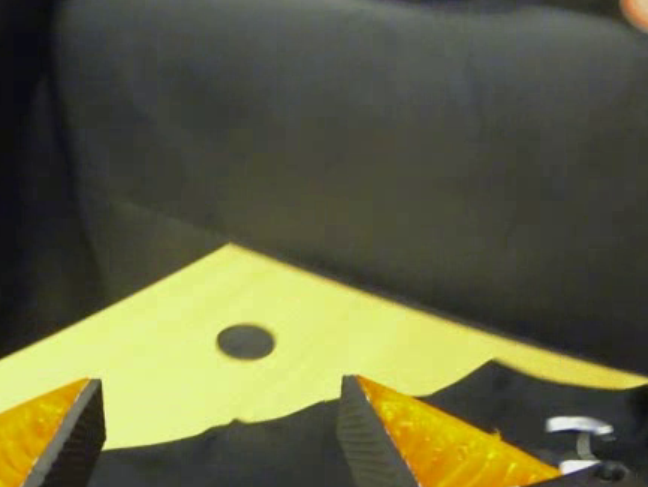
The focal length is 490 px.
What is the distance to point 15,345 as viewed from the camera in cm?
72.4

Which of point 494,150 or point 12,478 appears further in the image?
point 494,150

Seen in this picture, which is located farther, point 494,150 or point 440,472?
point 494,150

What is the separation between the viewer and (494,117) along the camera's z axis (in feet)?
1.338

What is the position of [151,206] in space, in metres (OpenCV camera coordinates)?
(-0.230, -0.059, 0.636)

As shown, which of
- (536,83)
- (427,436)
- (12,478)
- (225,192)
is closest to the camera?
(12,478)

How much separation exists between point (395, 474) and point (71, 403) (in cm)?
9.0

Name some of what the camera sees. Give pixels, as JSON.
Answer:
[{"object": "table", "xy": [169, 354]}]

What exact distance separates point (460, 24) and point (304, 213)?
10.67 inches

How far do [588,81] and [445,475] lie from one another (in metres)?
0.387

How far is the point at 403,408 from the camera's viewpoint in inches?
5.20

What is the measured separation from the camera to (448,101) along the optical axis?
42.4 centimetres

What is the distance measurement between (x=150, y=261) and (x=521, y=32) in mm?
541

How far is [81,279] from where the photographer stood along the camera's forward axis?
70.3 cm

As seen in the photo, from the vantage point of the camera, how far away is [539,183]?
0.403m

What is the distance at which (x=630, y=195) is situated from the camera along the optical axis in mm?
357

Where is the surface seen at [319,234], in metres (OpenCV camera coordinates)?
(-0.004, -0.012, 0.526)

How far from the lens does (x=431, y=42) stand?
1.354 feet
